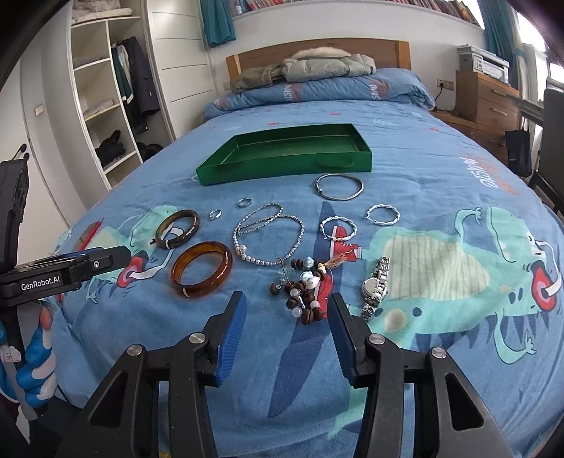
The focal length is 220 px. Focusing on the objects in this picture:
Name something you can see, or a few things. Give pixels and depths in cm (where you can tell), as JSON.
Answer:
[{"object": "empty green tray", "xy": [282, 169], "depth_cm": 33.3}, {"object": "dark brown bangle", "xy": [178, 228]}, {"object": "thin bangle", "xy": [339, 187]}, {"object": "amber bangle", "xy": [202, 268]}, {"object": "silver watch", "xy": [375, 287], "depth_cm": 17.4}]

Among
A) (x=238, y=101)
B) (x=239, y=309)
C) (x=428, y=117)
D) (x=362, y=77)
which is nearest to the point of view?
(x=239, y=309)

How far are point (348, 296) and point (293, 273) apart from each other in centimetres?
5.5

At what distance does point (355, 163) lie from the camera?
1.017 ft

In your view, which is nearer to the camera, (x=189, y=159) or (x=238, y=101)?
(x=189, y=159)

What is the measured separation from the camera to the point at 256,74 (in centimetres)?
114.0

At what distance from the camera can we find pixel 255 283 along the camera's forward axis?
0.20m

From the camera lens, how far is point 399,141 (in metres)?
0.43

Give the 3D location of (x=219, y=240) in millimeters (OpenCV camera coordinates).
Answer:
(-82, 0, 255)

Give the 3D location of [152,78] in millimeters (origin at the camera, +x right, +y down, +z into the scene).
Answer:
(-978, -1176, 1016)

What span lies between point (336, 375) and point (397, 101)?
146.7 cm

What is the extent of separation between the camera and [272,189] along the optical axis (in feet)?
1.03

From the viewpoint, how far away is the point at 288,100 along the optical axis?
1.18m

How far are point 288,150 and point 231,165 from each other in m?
0.15

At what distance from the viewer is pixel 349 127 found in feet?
1.50

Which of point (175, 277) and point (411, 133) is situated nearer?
point (175, 277)

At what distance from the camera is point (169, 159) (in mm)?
629

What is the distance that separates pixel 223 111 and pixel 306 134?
1.14 metres
